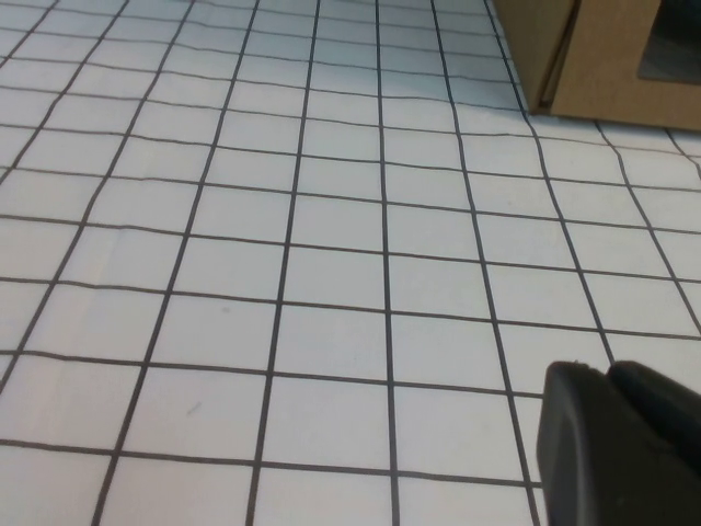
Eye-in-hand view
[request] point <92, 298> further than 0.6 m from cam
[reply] No
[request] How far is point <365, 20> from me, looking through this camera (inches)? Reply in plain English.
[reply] The range from the camera to point <365, 20> is 19.8 in.
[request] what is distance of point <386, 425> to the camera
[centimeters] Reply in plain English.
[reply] The z-distance from the camera to point <386, 425> is 24.3 cm.
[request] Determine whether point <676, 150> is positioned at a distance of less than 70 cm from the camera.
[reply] Yes
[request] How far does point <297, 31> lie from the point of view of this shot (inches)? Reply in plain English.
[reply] From where the picture was taken, point <297, 31> is about 18.8 in away.
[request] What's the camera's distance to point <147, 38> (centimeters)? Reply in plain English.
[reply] From where the picture was taken, point <147, 38> is about 44.3 cm away.
